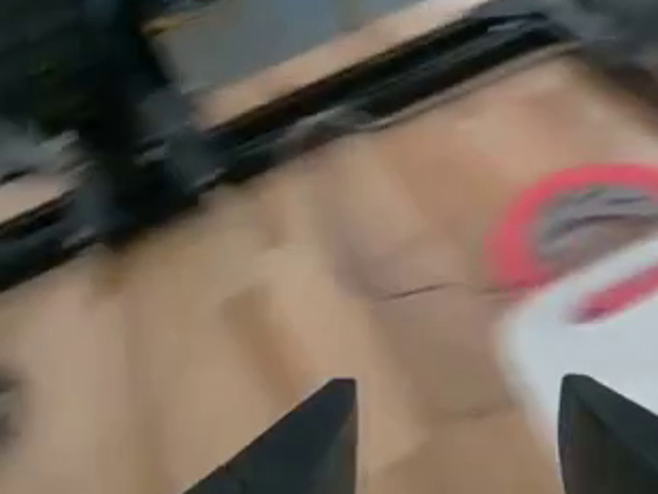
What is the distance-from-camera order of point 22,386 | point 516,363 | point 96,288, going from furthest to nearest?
point 96,288 → point 22,386 → point 516,363

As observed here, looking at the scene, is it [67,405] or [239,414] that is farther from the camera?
[67,405]

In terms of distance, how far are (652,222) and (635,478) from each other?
34.3 centimetres

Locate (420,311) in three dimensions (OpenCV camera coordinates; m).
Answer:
(0.055, 0.039, 0.407)

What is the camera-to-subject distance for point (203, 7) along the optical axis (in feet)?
11.581

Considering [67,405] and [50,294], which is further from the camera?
[50,294]

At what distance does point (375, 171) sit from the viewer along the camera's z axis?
532 mm

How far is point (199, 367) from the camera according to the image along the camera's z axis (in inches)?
17.09

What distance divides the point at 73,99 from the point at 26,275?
0.507 feet

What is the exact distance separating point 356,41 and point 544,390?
51.2 cm

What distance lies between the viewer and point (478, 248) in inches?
16.93

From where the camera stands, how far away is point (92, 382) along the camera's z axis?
457mm

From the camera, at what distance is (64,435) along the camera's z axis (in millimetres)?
429

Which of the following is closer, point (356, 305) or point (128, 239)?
point (356, 305)

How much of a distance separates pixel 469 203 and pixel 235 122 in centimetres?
24.6

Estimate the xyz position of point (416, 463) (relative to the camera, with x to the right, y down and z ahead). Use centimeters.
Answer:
(4.3, 10.6, 33.2)

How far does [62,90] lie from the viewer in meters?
0.495

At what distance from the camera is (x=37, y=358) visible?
0.493m

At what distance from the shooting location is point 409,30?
26.95 inches

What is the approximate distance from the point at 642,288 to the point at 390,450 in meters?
0.145

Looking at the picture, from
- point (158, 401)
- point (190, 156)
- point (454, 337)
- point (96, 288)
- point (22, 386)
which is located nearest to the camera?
point (454, 337)

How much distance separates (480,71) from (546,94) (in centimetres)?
7.4

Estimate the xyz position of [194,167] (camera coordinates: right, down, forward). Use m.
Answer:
(-0.104, -0.062, 0.565)
